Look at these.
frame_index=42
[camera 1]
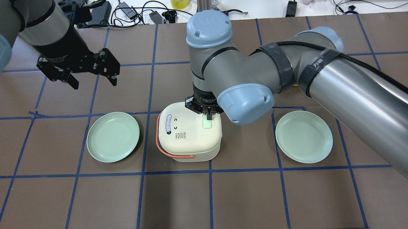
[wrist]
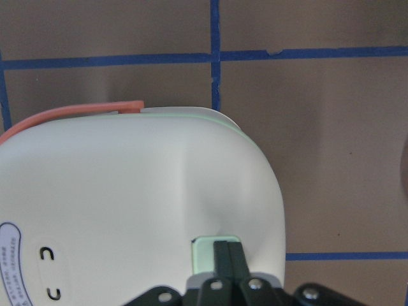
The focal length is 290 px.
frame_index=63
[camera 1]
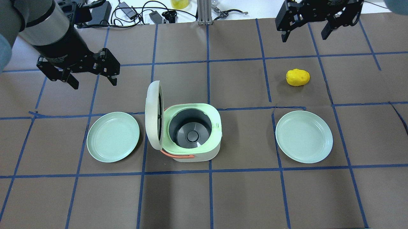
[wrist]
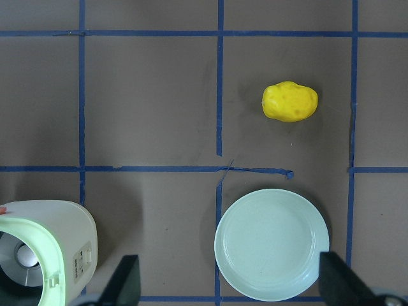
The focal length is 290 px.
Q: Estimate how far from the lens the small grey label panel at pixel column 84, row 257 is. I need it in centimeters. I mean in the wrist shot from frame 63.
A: 45.3 cm
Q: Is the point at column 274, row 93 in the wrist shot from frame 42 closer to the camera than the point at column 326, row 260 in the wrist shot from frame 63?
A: no
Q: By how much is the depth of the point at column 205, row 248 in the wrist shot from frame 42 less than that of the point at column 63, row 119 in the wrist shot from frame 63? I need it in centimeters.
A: 36.5 cm
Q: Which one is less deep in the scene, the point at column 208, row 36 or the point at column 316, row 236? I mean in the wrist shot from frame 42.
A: the point at column 208, row 36
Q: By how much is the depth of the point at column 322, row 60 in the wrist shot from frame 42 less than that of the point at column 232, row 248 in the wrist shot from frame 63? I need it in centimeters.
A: 21.7 cm
